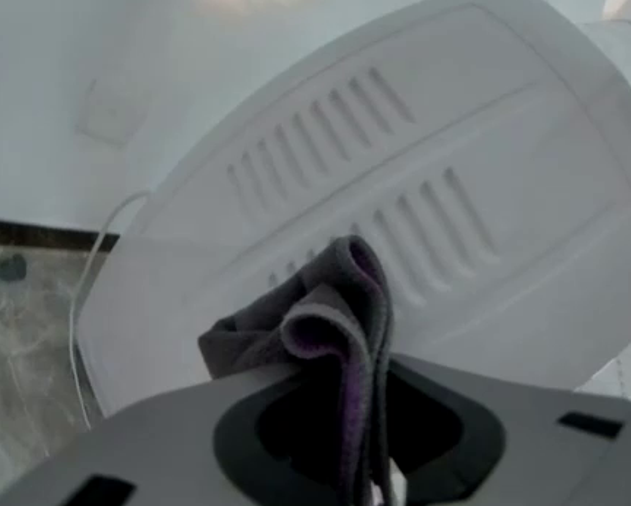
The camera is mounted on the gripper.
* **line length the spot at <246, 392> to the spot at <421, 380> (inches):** 2.6
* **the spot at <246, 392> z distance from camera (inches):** 2.9
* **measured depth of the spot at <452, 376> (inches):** 2.7
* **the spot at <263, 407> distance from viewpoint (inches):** 2.7
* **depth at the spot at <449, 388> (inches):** 2.4
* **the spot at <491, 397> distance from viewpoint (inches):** 2.1
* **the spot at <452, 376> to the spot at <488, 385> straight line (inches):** 0.6
